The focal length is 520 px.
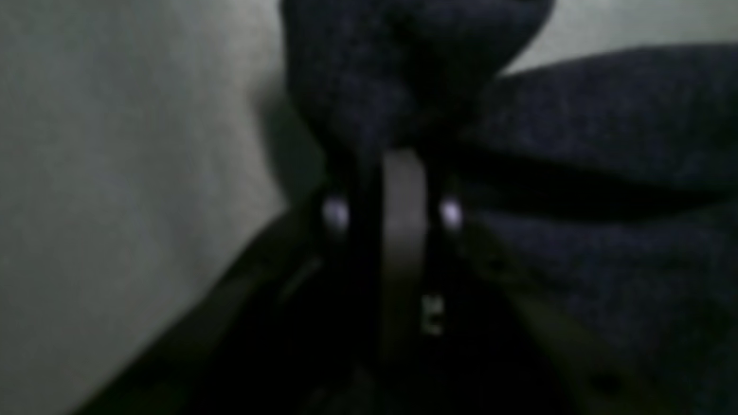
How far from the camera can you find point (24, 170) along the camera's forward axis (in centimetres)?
12.1

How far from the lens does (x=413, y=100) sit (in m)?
0.108

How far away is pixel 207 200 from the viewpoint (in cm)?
12.2

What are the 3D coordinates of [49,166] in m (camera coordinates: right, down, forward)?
(-0.075, -0.010, 0.121)

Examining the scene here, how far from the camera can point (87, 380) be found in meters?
0.114

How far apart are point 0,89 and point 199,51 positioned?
0.156 feet

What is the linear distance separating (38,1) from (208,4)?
0.041m

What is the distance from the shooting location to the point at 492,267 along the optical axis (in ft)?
0.283

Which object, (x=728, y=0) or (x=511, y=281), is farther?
(x=728, y=0)

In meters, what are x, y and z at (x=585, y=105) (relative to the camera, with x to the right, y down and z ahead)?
(0.048, -0.023, 0.115)

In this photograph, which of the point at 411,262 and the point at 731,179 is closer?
the point at 411,262

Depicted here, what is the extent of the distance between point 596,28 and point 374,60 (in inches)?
2.60

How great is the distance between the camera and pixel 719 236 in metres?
0.118

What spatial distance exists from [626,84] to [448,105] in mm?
41

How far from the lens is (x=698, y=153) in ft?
0.388

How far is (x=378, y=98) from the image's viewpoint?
0.346ft

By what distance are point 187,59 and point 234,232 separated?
1.75 inches

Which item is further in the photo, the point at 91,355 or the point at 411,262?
the point at 91,355

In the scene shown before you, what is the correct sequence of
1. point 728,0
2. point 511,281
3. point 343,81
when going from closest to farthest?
point 511,281, point 343,81, point 728,0

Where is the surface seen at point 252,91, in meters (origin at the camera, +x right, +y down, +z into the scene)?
(-0.028, -0.028, 0.126)

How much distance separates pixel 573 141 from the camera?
0.376 ft

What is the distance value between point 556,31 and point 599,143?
0.036 m

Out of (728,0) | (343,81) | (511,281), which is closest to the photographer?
(511,281)
